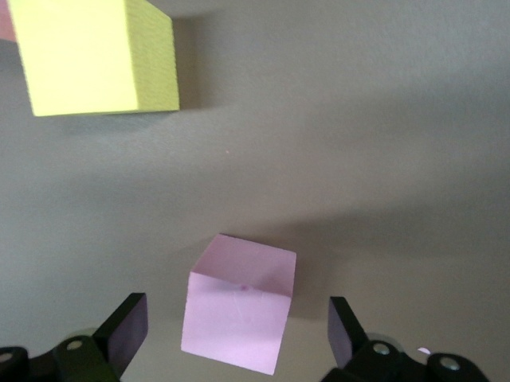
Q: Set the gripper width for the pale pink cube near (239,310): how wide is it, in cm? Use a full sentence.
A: The pale pink cube near (239,310) is approximately 6.1 cm in width.
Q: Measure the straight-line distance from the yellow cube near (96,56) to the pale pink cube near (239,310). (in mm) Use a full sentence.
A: The vector from the yellow cube near (96,56) to the pale pink cube near (239,310) has a length of 159 mm.
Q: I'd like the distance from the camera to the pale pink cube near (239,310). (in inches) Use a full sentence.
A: From the lens, the pale pink cube near (239,310) is about 7.2 in away.
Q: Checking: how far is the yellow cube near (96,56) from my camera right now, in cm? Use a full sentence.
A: The estimated depth of the yellow cube near (96,56) from the camera is 15.6 cm.
